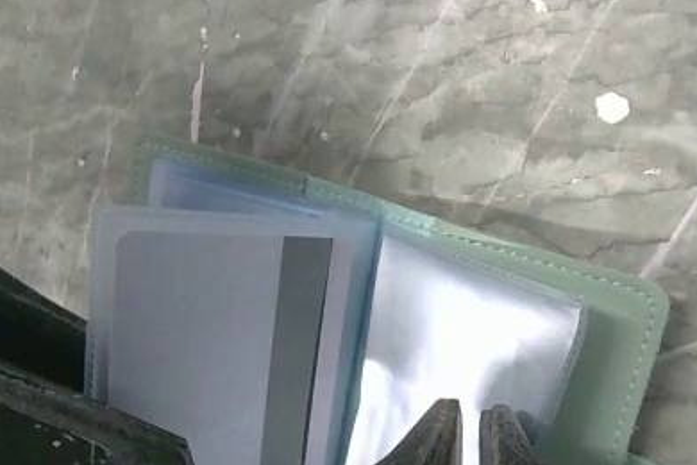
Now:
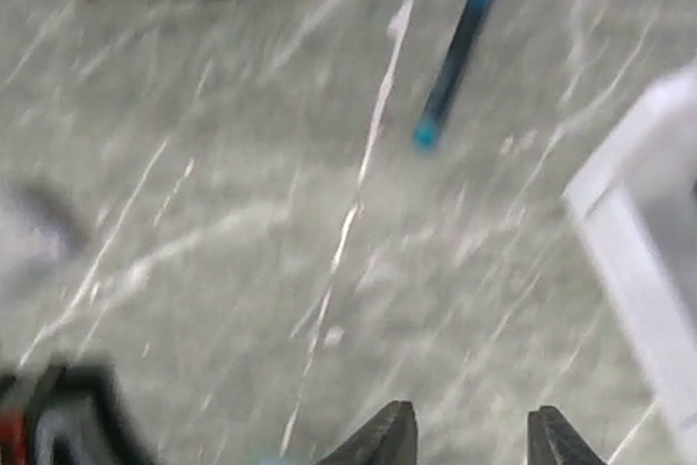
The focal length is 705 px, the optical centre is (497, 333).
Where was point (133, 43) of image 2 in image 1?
out of view
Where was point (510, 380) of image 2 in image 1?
out of view
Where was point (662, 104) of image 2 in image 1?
out of view
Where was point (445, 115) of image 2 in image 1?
out of view
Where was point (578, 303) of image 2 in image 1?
out of view
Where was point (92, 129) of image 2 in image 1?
out of view
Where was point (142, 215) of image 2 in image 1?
out of view
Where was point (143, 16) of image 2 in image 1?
out of view
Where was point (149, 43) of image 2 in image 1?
out of view
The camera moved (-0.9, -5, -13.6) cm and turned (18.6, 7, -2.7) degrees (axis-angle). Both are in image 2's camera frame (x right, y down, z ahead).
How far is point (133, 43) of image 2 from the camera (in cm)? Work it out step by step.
Match in image 1: out of view, so can't triangulate
Estimated depth ~ 39.5 cm
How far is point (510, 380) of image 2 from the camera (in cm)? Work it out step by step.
Match in image 1: out of view, so can't triangulate
Estimated depth ~ 31.0 cm
